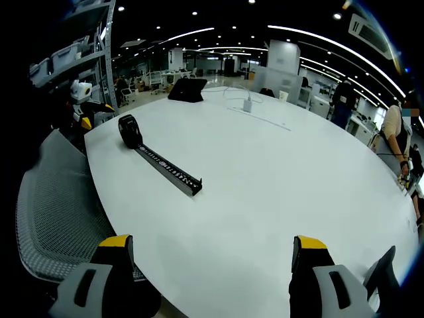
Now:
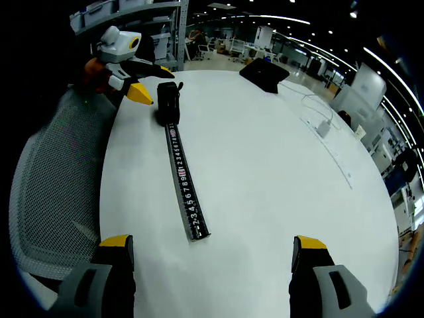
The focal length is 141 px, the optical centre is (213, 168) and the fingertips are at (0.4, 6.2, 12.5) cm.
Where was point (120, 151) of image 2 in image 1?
[106, 173]
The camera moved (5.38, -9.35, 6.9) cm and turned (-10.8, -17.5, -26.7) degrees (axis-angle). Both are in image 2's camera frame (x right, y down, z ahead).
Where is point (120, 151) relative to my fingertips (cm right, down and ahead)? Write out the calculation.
Same point in image 1: (106, 173)
Lens distortion: too large to triangulate
Depth by eye ≈ 23.7 cm
Right of the camera ≈ -18.6 cm
Down from the camera ≈ -3.4 cm
Offset = (right, down, depth) - fingertips = (-18.6, -3.4, 23.7) - (0.4, 6.2, 12.5) = (-19.0, -9.6, 11.2) cm
If I closed now, would that point be between the fingertips? no
